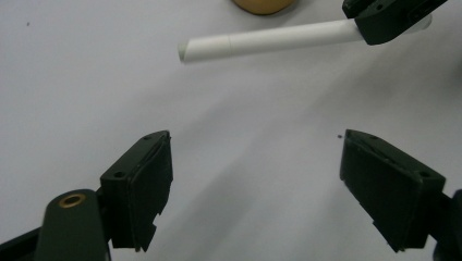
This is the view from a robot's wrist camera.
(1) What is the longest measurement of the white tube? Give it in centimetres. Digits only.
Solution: 9.9
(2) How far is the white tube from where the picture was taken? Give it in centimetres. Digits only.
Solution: 12.5
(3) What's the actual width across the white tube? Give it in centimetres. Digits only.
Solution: 1.1
